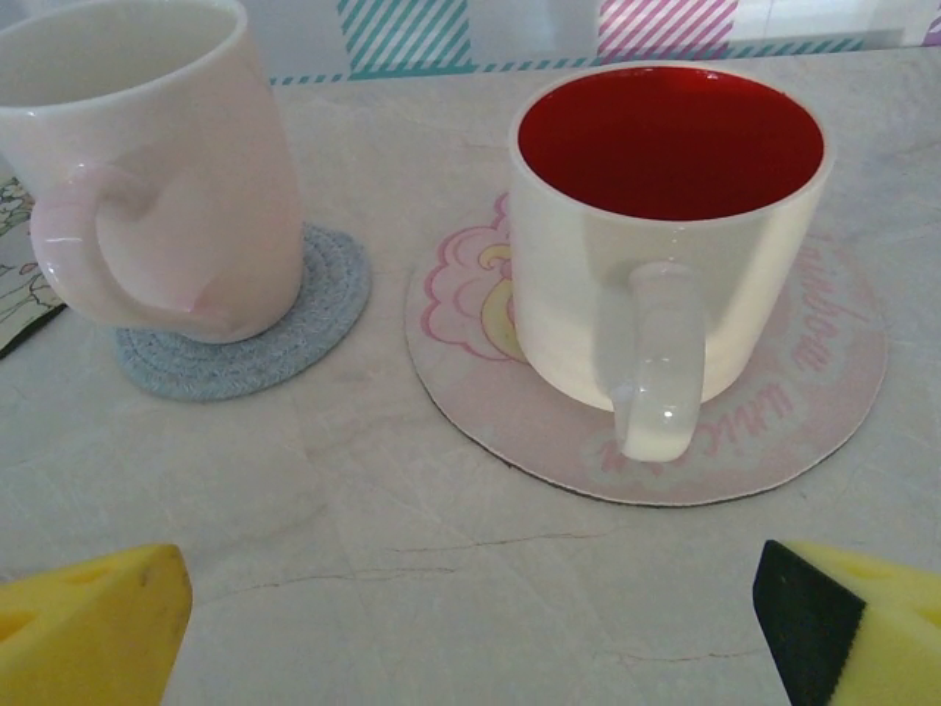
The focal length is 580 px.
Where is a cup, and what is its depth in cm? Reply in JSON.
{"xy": [668, 183], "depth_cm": 20.3}
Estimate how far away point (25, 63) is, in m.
0.176
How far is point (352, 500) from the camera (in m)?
0.183
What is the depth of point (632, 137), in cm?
19.3
